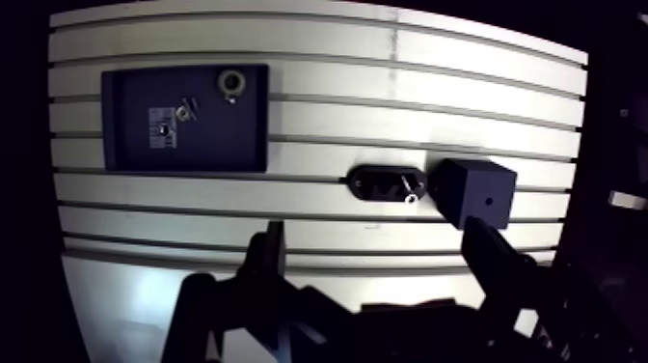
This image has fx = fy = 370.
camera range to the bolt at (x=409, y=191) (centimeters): 45.1
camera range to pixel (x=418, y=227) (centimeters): 49.0
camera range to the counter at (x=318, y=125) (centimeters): 44.8
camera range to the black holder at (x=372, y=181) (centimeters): 45.3
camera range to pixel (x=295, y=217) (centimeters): 48.3
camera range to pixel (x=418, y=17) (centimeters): 41.7
